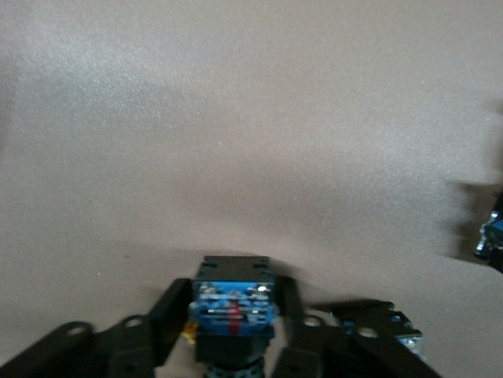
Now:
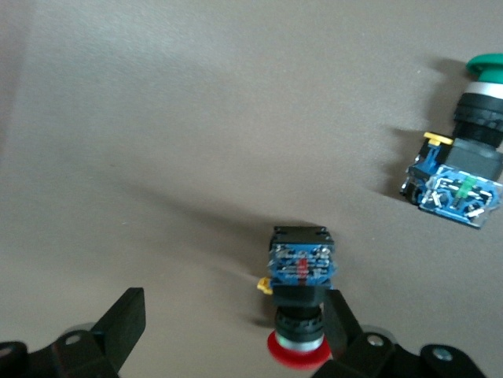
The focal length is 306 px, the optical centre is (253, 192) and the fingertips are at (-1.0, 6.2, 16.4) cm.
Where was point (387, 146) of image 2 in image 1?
[455, 203]
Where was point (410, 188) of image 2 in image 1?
[489, 250]
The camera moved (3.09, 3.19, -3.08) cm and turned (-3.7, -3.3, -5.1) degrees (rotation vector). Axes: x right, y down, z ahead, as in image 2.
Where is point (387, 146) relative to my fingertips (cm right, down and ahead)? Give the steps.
In image 1: (455, 203)
Lens distortion: small
Without the rotation = (455, 203) rotated by (3.7, 3.3, 5.1) degrees = (480, 203)
Shift in x = 480 − 387 = 93 px
Pixels from centre = 480 − 253 = 227 px
Depth = (focal length × move right − pixels from centre × move ahead) ÷ shift = (306 × 3.09 − 227 × (-3.08)) ÷ 93 = (945.54 − (-699.16)) ÷ 93 = 1644.7 ÷ 93 = 17.7 cm
Right of the camera = (x − centre x) × depth ÷ focal length = (387 − 253) × 17.7 ÷ 306 = 7.8 cm
Down from the camera = (y − centre y) × depth ÷ focal length = (146 − 192) × 17.7 ÷ 306 = -2.7 cm
From the fingertips = (right, down, depth) − fingertips = (7.8, -2.7, 17.7) − (-1.0, 6.2, 16.4) = (8.8, -8.9, 1.3) cm
Between the fingers? no
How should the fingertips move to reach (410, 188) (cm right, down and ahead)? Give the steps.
In image 1: (489, 250)
Lens distortion: small
Without the rotation = (489, 250) rotated by (3.7, 3.3, 5.1) degrees = (510, 254)
Shift in x = 510 − 410 = 100 px
Pixels from centre = 510 − 253 = 257 px
Depth = (focal length × move right − pixels from centre × move ahead) ÷ shift = (306 × 3.09 − 257 × (-3.08)) ÷ 100 = (945.54 − (-791.56)) ÷ 100 = 1737.1 ÷ 100 = 17.4 cm
Right of the camera = (x − centre x) × depth ÷ focal length = (410 − 253) × 17.4 ÷ 306 = 8.9 cm
Down from the camera = (y − centre y) × depth ÷ focal length = (188 − 192) × 17.4 ÷ 306 = -0.2 cm
From the fingertips = (right, down, depth) − fingertips = (8.9, -0.2, 17.4) − (-1.0, 6.2, 16.4) = (9.9, -6.4, 1.0) cm
Between the fingers? no
